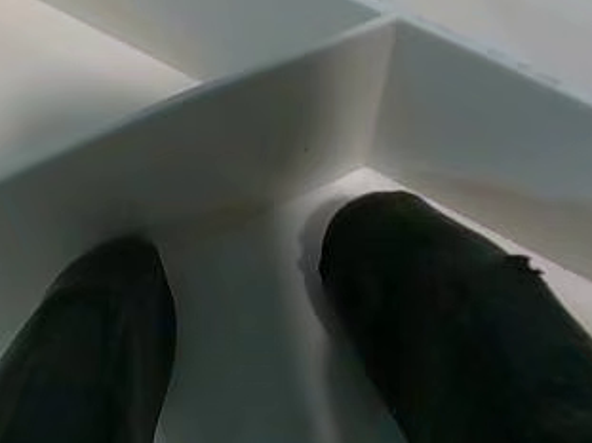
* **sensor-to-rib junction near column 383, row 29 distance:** 8.6 centimeters
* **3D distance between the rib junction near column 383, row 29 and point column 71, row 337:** 4.7 centimeters
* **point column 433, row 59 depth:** 8.7 centimeters
